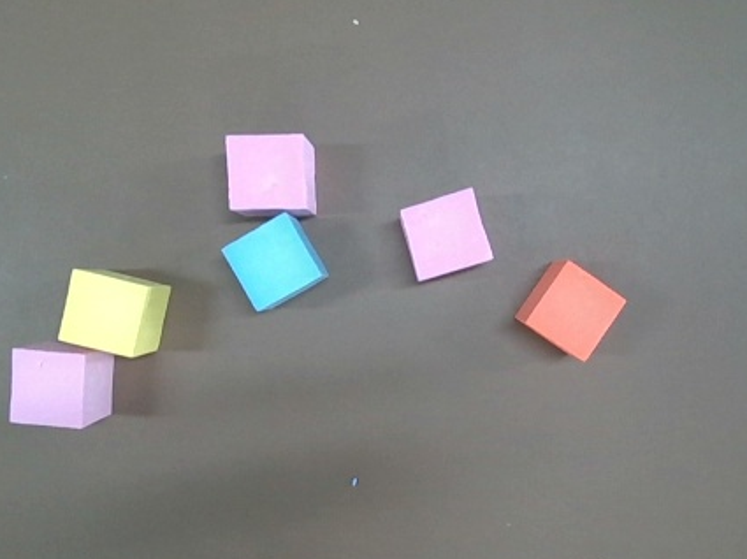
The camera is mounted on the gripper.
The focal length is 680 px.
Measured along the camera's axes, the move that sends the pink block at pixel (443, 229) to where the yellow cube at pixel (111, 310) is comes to 11 in left, 3 in down and 0 in back.
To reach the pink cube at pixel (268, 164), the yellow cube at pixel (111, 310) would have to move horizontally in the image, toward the right.
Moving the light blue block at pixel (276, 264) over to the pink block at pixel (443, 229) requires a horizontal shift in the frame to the right.
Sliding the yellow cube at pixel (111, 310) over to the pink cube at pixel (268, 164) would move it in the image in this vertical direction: up.
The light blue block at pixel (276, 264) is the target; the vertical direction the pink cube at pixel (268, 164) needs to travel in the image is down.
